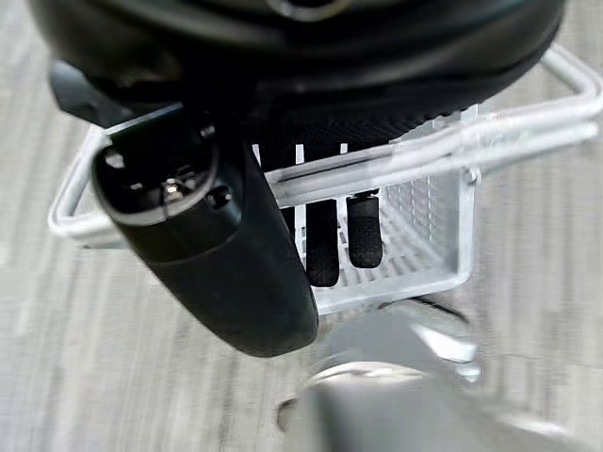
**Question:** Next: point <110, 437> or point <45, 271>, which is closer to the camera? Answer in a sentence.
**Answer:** It looks like point <110, 437> is nearer.

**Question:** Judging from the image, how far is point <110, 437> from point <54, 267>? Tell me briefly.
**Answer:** 43 cm

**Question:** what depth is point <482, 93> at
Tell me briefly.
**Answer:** Roughly 6 cm.

